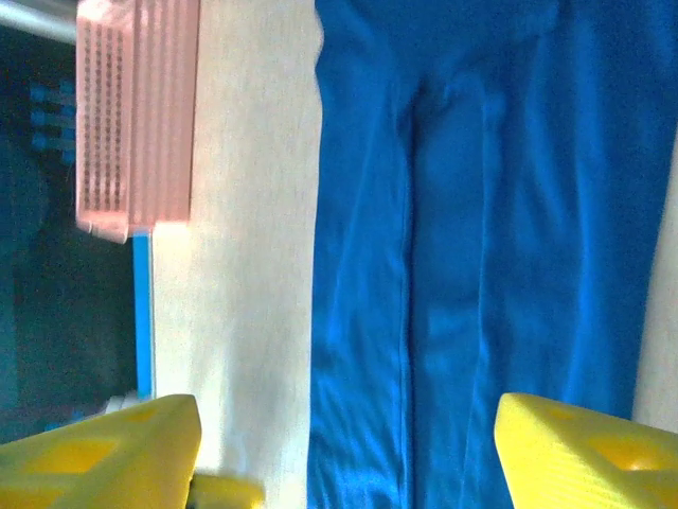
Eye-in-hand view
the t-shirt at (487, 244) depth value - 26.8cm
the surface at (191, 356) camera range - 57.9cm
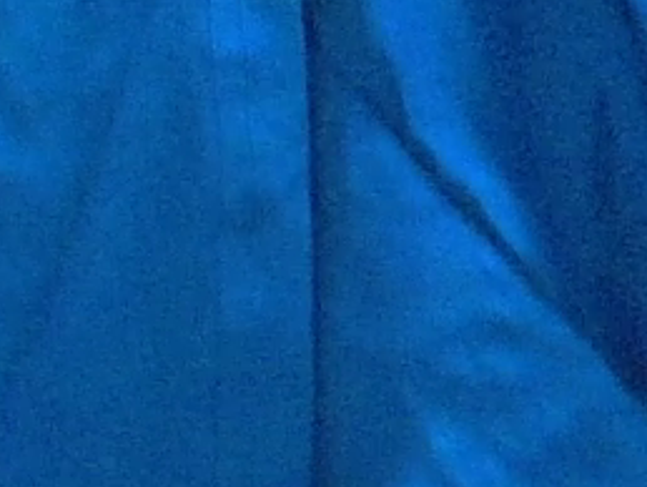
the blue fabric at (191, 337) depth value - 19.6cm
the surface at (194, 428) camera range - 19.4cm
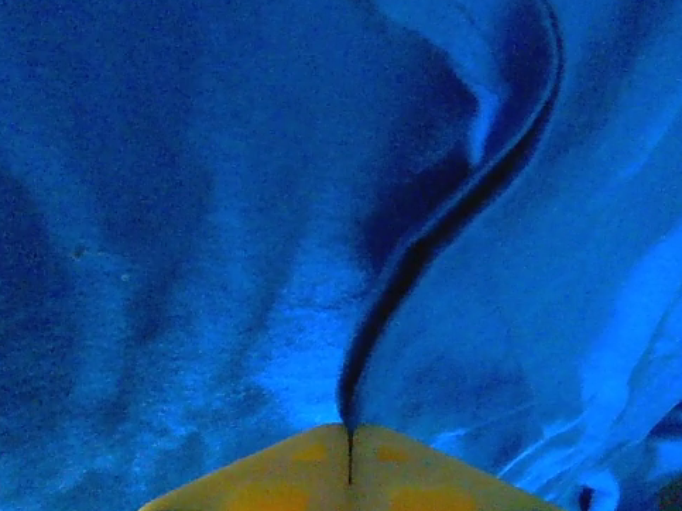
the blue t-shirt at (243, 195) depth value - 8.4cm
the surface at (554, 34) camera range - 9.7cm
